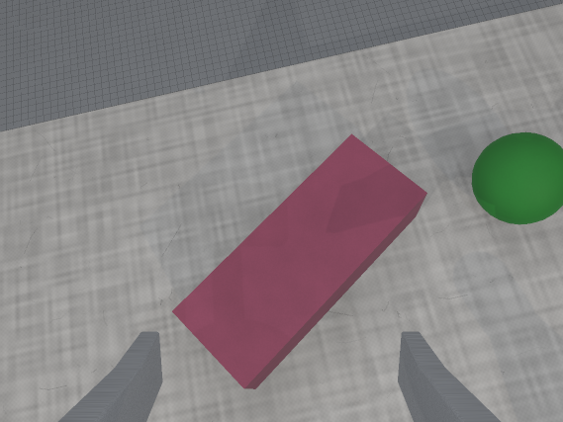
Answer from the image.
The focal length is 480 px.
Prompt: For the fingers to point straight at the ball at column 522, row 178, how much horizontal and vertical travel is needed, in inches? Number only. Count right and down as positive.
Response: (5.4, -1.6)

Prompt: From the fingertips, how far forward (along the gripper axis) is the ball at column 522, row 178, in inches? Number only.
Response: 4.5

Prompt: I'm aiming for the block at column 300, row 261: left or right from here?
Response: right

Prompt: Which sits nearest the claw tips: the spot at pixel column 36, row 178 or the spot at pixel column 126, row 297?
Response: spot at pixel column 126, row 297

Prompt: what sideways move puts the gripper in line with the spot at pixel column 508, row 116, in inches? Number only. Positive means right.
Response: 6.4

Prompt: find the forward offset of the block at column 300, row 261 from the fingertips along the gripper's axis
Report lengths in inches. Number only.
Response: 4.4

